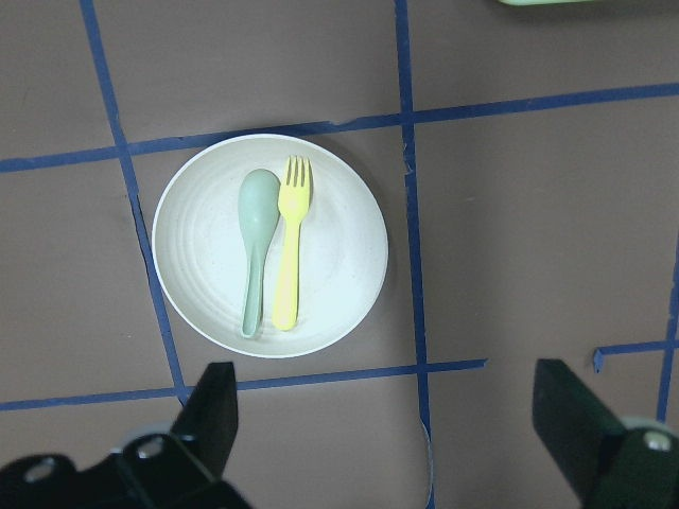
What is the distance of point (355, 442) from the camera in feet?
1.682

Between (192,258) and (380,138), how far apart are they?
7.83 inches

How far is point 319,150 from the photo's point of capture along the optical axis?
396 millimetres

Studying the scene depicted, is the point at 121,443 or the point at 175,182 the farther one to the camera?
the point at 121,443

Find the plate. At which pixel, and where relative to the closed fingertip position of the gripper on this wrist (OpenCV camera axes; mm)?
[342,269], offset (-17, -23, 290)

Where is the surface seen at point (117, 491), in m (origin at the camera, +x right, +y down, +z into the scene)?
(-0.043, 0.044, 0.091)

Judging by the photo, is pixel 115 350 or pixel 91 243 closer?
pixel 91 243

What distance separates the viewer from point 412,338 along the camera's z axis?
476 mm

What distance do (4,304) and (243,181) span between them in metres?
0.258

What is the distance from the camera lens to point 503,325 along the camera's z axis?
471mm

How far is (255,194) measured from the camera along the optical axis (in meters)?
0.416

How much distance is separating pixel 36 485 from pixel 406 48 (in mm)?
381

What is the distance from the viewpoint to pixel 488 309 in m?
0.466

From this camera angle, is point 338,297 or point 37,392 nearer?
point 338,297

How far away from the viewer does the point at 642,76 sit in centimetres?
40.2

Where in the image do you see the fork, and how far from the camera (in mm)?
(290,255), 434 mm

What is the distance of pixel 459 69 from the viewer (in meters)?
0.399

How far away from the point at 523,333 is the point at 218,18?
384 mm

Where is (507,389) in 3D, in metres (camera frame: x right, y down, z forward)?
(0.159, 0.136, 0.493)
